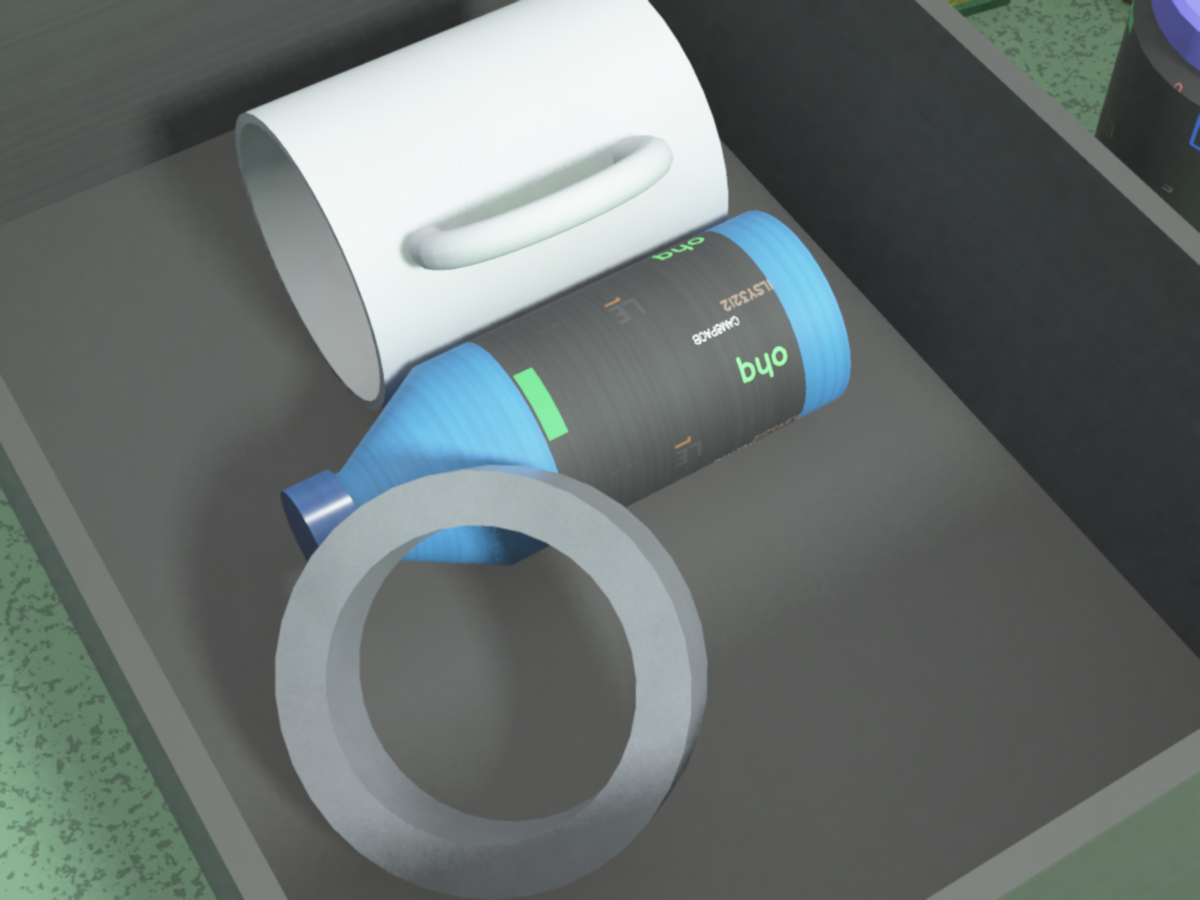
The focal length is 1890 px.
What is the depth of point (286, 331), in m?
0.576
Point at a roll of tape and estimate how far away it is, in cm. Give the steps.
Location: (355, 751)
Edges: (279, 717), (704, 648)
Size in the image = sqrt((704 - 279)**2 + (717 - 648)**2) = 431 px
Real size ~ 10.4 cm
Depth = focal length * real size / size in the image = 1890 * 10.4 / 431 = 45.6 cm
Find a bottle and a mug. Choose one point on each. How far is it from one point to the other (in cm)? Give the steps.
Bottle: at (607, 386), depth ~ 49.2 cm
Mug: at (471, 161), depth ~ 50.0 cm
Offset across the image ~ 7.0 cm
Depth offset = 50.0 - 49.2 = 0.8 cm
Straight-line distance = sqrt(offset across the image**2 + depth offset**2) = sqrt(7.0**2 + 0.8**2) = 7.0 cm
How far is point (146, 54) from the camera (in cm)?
58.5
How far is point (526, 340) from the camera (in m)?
0.497
